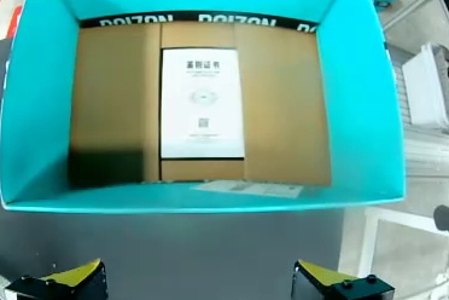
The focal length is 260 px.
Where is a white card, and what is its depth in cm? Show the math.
Position in the image: (202, 104)
Edges: (161, 103), (242, 103)
Span in pixels = 242 - 161 = 81 px
Real span ≈ 11.3 cm
Depth = focal length · real span / span in pixels = 260 · 11.3 / 81 = 36.3 cm
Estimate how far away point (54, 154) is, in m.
0.297
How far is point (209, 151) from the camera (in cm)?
34.6
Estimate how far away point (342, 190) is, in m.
0.285
